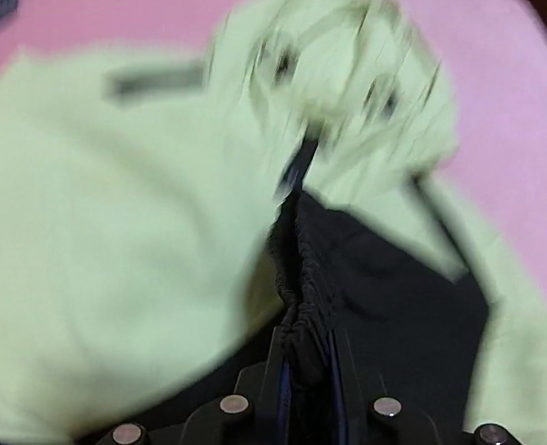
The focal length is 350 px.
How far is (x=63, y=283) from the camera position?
178 millimetres

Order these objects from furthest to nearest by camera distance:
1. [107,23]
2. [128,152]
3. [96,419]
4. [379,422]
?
[107,23]
[128,152]
[96,419]
[379,422]

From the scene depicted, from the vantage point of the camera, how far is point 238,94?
265 mm

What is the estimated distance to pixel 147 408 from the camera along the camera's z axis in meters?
0.167

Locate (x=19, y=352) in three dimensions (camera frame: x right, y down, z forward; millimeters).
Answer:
(-151, 70, 153)

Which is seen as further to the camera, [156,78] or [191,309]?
[156,78]

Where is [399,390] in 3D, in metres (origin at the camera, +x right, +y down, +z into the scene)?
(0.080, 0.107, 0.194)

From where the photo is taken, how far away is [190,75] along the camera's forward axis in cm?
25.8

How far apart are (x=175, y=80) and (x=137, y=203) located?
110 millimetres

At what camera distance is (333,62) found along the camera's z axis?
30.7cm

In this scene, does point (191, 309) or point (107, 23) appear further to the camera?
point (107, 23)

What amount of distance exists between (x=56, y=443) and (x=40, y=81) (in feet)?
0.861

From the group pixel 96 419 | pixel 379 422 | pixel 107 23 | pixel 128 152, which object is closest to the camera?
pixel 379 422

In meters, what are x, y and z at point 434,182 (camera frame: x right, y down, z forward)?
(0.144, -0.038, 0.289)

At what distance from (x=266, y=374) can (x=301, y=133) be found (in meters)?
0.207

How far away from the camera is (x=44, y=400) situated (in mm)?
147

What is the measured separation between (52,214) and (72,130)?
6.4 centimetres

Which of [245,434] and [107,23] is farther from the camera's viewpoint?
[107,23]

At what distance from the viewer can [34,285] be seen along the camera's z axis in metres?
0.171

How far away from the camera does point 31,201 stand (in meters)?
0.189

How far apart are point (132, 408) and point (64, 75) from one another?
253 millimetres

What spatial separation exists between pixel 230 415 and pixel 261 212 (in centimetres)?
15.7

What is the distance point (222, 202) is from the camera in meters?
0.219
